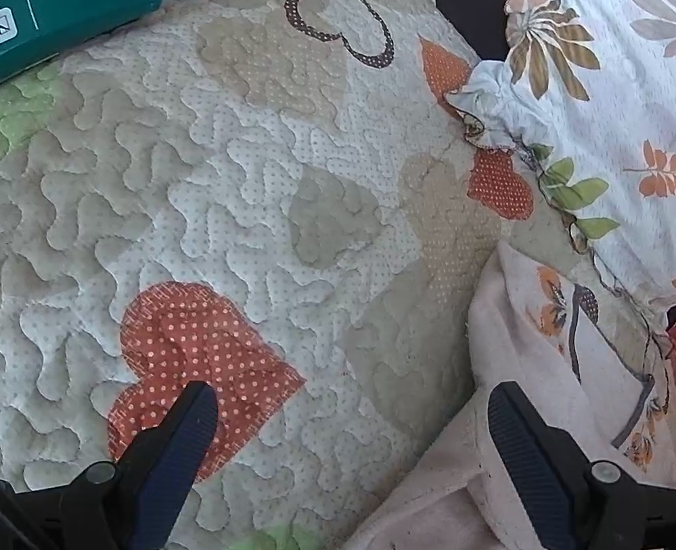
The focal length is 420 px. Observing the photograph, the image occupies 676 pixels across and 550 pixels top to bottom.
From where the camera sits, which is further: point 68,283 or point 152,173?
point 152,173

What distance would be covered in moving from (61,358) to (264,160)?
5.92 inches

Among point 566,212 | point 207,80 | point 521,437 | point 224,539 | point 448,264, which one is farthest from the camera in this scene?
point 566,212

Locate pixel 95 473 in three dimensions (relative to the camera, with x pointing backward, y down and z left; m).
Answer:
(-0.066, 0.040, 0.049)

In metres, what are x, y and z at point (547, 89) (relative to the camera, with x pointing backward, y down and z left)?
(-0.348, -0.186, -0.208)

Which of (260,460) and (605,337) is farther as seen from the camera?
(605,337)

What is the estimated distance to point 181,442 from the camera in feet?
0.29

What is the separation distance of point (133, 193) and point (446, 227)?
211 millimetres

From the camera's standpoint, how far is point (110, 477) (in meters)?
0.07

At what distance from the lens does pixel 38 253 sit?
147mm

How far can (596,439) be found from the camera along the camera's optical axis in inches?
11.49

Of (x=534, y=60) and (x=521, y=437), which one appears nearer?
(x=521, y=437)

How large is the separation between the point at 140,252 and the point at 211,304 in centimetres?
4.1

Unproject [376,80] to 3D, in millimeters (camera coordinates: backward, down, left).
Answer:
(-309, -157, -30)

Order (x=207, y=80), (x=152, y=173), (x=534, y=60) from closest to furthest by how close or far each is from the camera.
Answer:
(x=152, y=173), (x=207, y=80), (x=534, y=60)

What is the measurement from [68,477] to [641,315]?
1.896ft

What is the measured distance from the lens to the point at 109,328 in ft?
0.52

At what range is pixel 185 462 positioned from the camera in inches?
3.44

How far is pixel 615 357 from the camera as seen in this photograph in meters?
0.36

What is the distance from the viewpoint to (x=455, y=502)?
0.698 ft

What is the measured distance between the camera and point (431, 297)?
0.880ft

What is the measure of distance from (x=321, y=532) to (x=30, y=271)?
0.18m

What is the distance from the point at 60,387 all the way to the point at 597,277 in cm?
48.0
